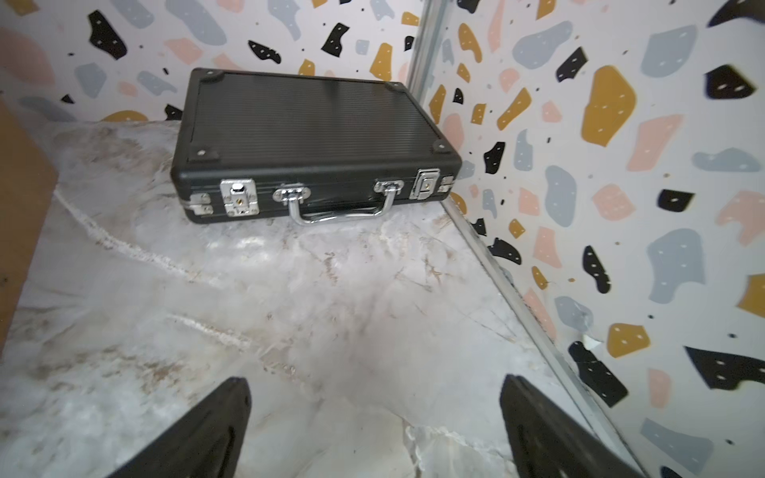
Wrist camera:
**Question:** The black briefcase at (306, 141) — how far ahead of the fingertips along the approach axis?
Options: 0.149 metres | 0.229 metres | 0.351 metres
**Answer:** 0.229 metres

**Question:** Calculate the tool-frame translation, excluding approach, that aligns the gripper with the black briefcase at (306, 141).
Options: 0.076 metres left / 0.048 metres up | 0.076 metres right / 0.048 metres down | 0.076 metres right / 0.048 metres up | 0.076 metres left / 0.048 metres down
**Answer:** 0.076 metres left / 0.048 metres up

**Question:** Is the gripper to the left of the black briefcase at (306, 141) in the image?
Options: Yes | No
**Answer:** No

